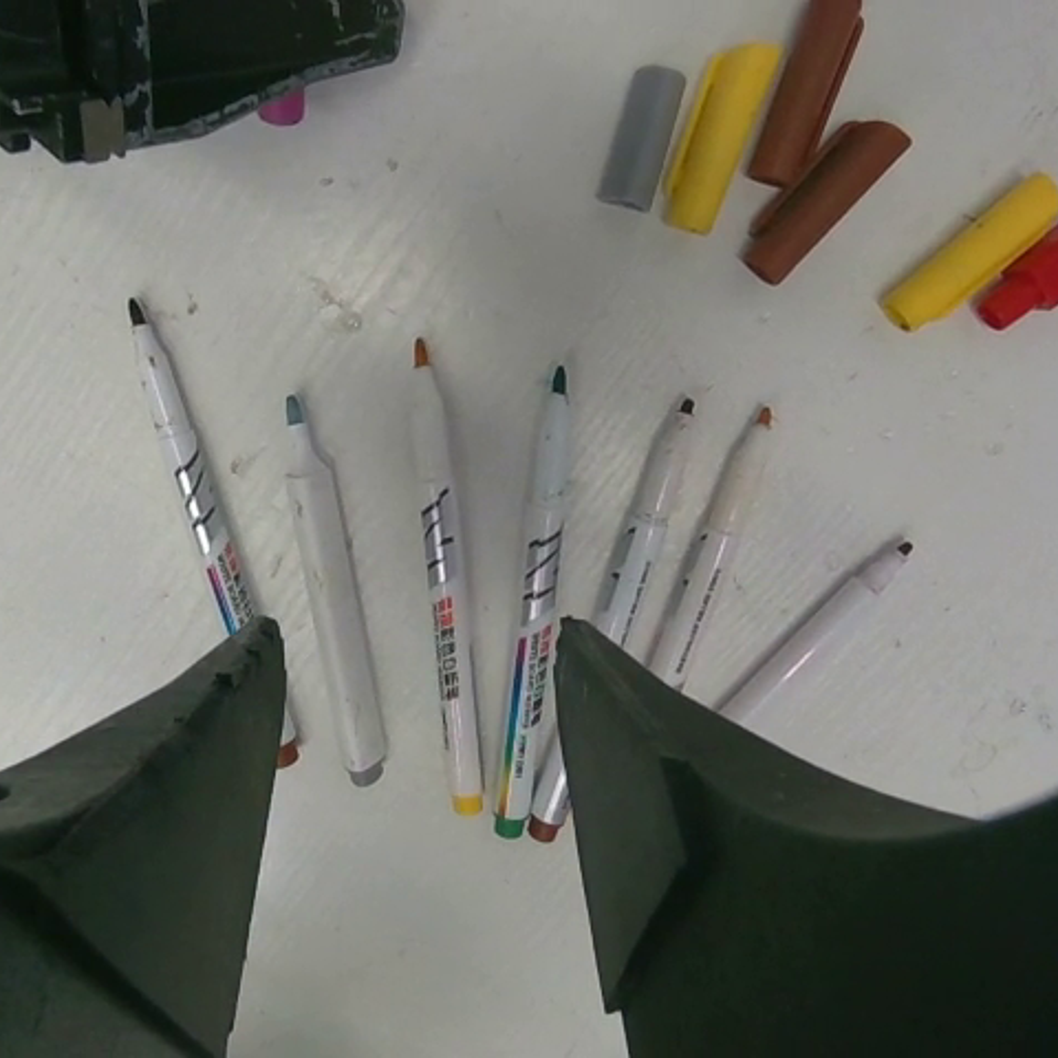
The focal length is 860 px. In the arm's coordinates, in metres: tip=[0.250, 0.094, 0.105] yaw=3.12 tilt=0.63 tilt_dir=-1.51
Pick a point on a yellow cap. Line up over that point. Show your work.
Yellow cap: pixel (737, 82)
Where the gripper would land: (442, 525)
Error right in the image ≈ 0.067 m
Error up in the image ≈ 0.106 m
Image right, in the arm's axes = (cos(yaw), sin(yaw)) = (cos(3.12), sin(3.12)) = (-1.000, 0.022)
Image up, in the arm's axes = (-sin(yaw), cos(yaw)) = (-0.022, -1.000)
Move = error right × image right + error up × image up = 0.067 × (-1.000, 0.022) + 0.106 × (-0.022, -1.000) = (-0.069, -0.105) m
Target = tip + move = (0.250, 0.094) + (-0.069, -0.105) = (0.181, -0.011) m
Distance to move = √((-0.069)² + (-0.105)²) = 0.126 m
Already lined up (within 0.02 m)? 0.126 ≥ 0.02, so no
